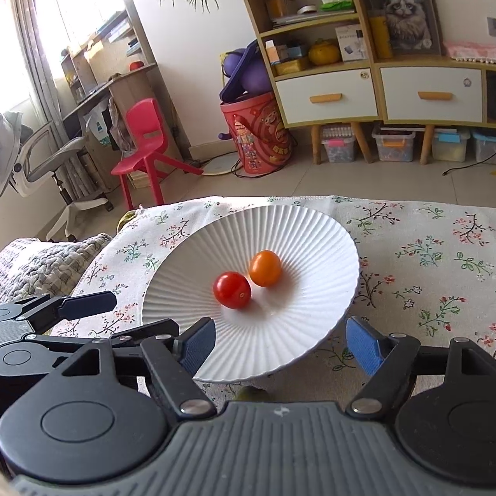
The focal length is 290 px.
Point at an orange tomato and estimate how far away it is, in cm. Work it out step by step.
Pixel: (264, 267)
Endpoints: (257, 285), (274, 252)
Span in the image = √((274 - 257)² + (285 - 252)²) = 37 px
Physical span ≈ 3.5 cm
Distance = focal length × physical span / span in the image = 290 × 3.5 / 37 = 27.4 cm
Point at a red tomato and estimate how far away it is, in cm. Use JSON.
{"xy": [232, 290], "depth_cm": 25.9}
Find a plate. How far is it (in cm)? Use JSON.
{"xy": [313, 240], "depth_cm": 28.7}
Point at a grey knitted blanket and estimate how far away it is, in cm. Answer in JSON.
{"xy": [37, 263], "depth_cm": 38.7}
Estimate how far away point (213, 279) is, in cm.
30.2
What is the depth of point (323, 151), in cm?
115.7
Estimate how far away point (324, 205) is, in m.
0.371
